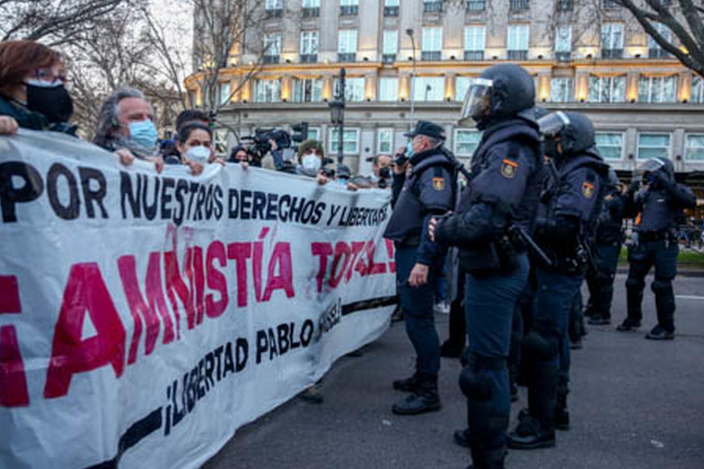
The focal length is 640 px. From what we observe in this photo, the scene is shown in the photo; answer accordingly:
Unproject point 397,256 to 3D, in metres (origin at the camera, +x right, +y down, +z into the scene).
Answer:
(0.34, 0.16, 4.78)

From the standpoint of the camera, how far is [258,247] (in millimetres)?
4077

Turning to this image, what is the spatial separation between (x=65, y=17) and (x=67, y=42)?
2088 millimetres

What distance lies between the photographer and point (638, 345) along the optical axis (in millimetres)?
6951

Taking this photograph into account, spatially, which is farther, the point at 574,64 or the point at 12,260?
the point at 574,64

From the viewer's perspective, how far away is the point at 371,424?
4.20 m

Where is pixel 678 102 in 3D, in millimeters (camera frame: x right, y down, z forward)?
(20649, -8330, 40535)

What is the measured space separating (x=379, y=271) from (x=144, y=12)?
56.4 ft

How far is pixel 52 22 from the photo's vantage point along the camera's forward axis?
1540cm

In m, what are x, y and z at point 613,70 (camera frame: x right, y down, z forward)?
(17.12, -10.72, 41.90)

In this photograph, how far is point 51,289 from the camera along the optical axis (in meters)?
2.22

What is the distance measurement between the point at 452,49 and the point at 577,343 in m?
40.4

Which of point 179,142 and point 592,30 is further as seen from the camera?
point 592,30

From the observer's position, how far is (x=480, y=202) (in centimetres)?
305

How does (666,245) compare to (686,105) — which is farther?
(686,105)

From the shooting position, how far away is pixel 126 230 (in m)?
2.68

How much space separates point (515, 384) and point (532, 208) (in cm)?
230

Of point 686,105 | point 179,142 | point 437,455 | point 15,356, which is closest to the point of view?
point 15,356

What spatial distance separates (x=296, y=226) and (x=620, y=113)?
41.3m

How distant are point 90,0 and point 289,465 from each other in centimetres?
1660

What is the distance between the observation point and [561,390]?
165 inches

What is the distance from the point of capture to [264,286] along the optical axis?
4141mm

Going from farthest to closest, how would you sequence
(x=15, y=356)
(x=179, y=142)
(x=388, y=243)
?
(x=388, y=243), (x=179, y=142), (x=15, y=356)
